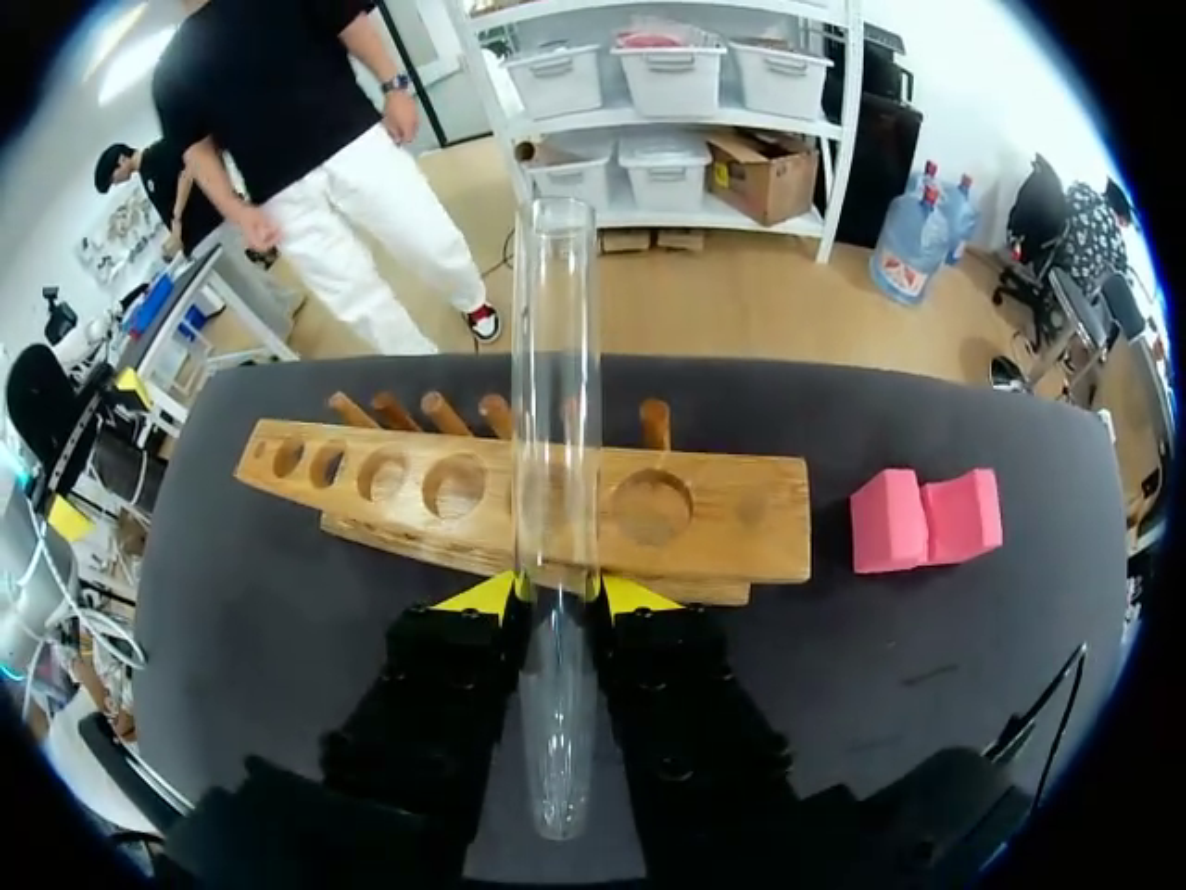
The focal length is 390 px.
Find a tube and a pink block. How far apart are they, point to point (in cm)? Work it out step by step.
Tube: at (558, 323), depth ≈ 10.9 cm
Pink block: at (886, 508), depth ≈ 12.8 cm
Difference across the image ≈ 15.5 cm
Depth difference = 12.8 − 10.9 = 1.9 cm
Total distance = √(difference across the image² + depth difference²) = √(15.5² + 1.9²) = 15.6 cm
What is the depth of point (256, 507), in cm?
23.8
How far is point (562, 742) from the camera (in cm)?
8.4
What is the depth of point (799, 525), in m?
0.090
